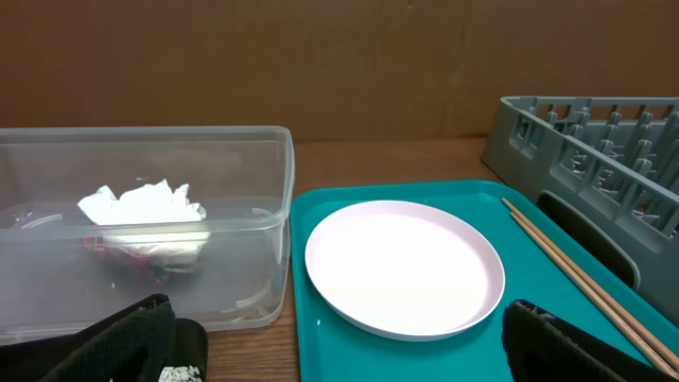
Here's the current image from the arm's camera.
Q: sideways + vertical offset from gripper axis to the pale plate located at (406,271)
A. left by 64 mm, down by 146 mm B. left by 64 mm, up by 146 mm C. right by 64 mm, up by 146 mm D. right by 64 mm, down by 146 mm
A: D. right by 64 mm, down by 146 mm
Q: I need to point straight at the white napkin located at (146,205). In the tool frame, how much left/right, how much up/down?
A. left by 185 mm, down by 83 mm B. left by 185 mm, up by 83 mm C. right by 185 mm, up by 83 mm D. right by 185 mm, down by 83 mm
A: A. left by 185 mm, down by 83 mm
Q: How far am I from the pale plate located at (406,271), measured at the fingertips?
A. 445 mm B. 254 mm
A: B. 254 mm
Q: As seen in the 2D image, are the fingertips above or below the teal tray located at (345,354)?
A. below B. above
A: B. above
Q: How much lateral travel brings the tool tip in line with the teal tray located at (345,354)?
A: Right by 4 mm
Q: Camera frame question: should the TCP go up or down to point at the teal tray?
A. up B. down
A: B. down
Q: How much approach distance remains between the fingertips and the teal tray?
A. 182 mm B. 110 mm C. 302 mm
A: B. 110 mm
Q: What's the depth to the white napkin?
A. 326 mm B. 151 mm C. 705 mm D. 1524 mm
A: A. 326 mm
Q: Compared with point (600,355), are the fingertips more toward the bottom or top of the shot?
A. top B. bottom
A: A. top
